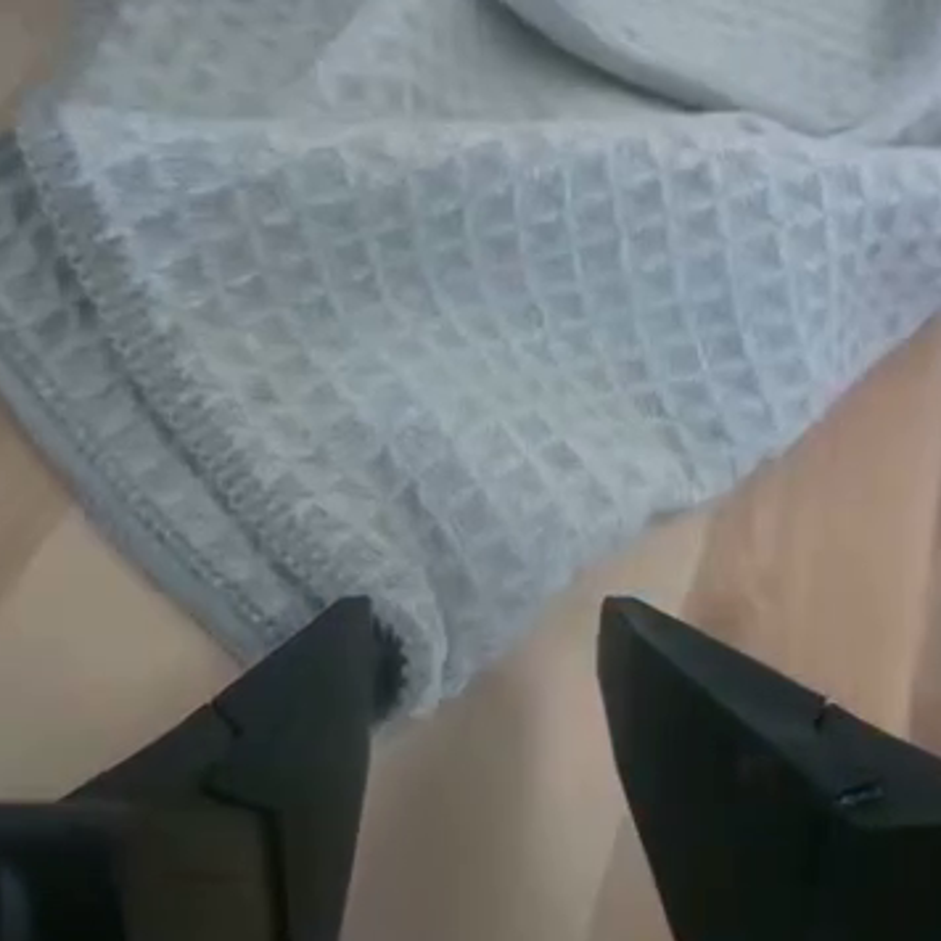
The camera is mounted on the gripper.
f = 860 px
- the grey towel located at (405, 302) fingertip range (centimetres): 5
